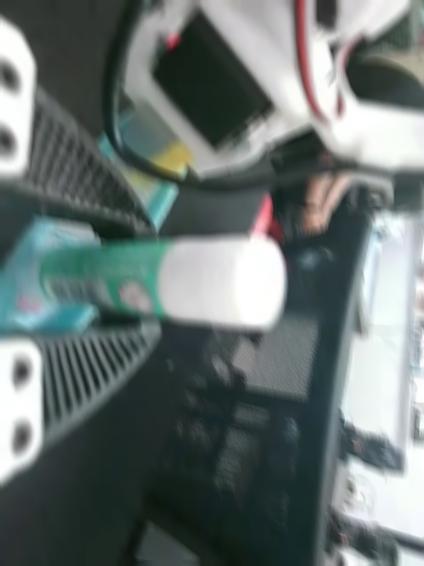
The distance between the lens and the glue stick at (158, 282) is 4.1 inches.
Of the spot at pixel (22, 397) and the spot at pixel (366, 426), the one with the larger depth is the spot at pixel (366, 426).
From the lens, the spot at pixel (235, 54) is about 4.5 inches away.
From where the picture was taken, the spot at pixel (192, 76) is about 4.8 inches away.
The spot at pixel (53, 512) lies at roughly 12.9 inches from the camera.
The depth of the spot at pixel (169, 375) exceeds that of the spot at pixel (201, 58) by 13.5 inches.
